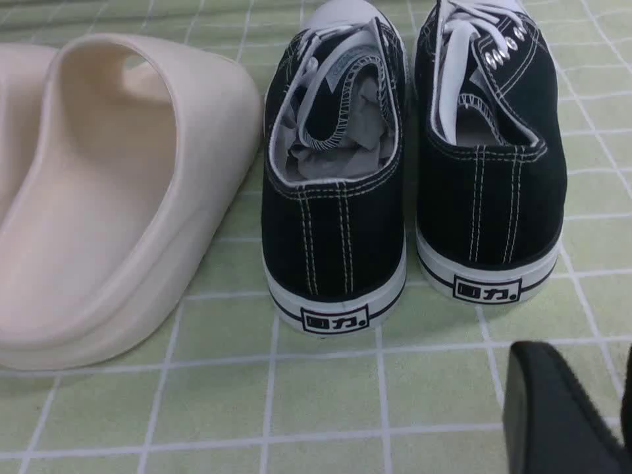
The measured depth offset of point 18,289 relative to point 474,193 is 0.05 m.
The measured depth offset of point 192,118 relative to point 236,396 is 0.07 m.
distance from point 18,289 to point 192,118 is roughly 0.12 m
